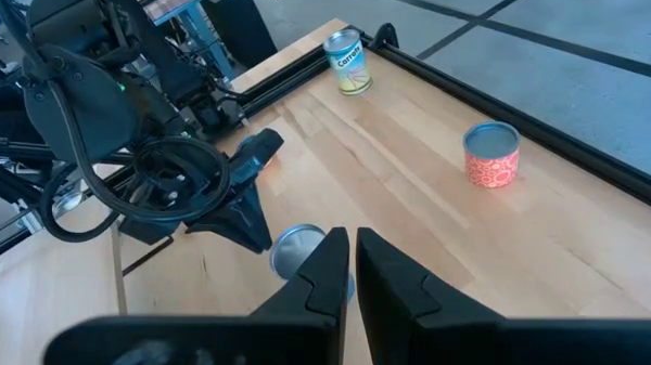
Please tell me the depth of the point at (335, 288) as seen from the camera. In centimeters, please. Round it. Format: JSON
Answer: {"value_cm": 6}
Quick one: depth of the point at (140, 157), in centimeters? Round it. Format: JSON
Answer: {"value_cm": 29}
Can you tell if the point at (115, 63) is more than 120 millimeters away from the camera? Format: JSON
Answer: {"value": true}
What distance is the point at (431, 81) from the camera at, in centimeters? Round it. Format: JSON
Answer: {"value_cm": 62}
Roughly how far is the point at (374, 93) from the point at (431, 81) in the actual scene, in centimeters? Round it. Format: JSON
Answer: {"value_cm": 10}
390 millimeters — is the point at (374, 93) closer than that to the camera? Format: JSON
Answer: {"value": false}
